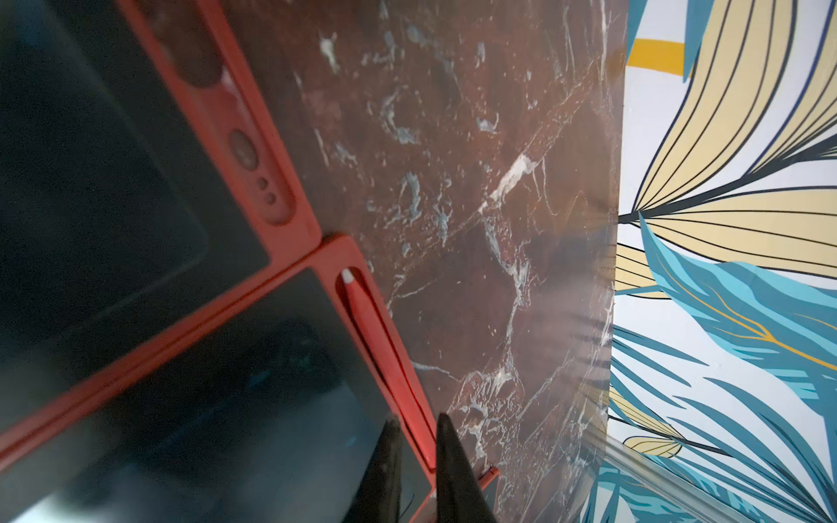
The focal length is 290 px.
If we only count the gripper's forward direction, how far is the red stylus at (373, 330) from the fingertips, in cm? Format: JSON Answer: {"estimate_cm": 2.2}
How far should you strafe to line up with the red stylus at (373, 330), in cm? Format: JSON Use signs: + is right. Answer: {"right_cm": -1.6}
